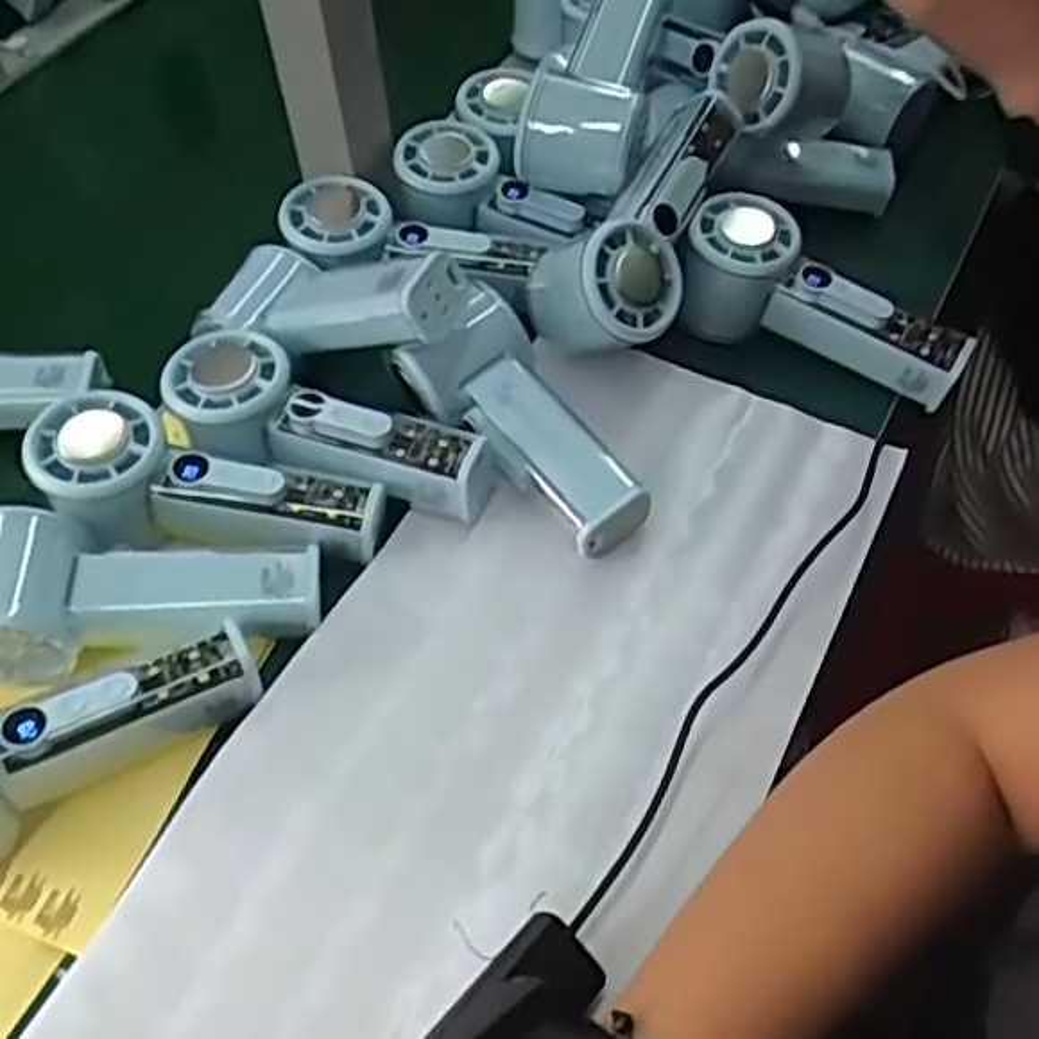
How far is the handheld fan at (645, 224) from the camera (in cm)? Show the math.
Edge pixels: (740, 118), (541, 335)
Physical size ≈ 15.2 cm
Apparent size = √((740 − 541)² + (335 − 118)²) = 294 px
Focal length ≈ 1000 px
Distance = focal length × physical size ÷ apparent size = 1000 × 15.2 ÷ 294 = 51.7 cm
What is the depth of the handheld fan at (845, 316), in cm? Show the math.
Edge pixels: (678, 250), (973, 346)
Physical size ≈ 16.3 cm
Apparent size = √((973 − 678)² + (346 − 250)²) = 310 px
Distance = focal length × physical size ÷ apparent size = 1000 × 16.3 ÷ 310 = 52.6 cm
